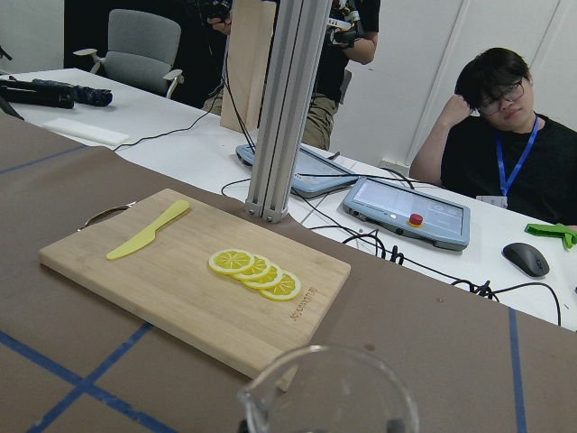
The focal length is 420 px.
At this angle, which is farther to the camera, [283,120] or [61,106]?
[61,106]

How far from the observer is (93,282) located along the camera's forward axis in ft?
1.549

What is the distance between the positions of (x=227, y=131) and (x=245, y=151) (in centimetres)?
23.0

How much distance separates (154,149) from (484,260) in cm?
86.6

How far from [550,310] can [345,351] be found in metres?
0.558

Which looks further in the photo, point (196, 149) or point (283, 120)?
point (196, 149)

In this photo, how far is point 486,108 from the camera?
1.284 meters

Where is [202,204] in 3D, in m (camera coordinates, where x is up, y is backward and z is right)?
(0.017, -0.664, -0.139)

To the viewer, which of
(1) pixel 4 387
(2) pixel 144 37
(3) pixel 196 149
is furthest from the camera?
(2) pixel 144 37

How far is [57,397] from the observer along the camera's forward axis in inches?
14.30

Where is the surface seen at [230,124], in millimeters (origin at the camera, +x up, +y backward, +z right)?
(297, -1372, -195)

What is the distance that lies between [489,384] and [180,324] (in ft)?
1.161

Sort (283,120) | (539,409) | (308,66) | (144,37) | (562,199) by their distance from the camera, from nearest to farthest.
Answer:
(539,409)
(308,66)
(283,120)
(562,199)
(144,37)

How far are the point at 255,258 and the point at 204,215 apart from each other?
13.3 cm

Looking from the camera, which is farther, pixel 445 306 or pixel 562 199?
pixel 562 199

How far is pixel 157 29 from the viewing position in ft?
8.231

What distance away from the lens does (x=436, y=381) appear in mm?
465

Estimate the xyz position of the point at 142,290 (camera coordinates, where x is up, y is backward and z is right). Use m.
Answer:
(-0.085, -0.473, -0.166)

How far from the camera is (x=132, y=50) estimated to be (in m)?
2.576

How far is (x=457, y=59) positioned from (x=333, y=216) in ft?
5.496

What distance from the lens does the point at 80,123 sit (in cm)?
116.4

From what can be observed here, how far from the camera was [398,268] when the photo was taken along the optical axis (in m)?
0.644

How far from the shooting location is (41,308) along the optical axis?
1.460 ft
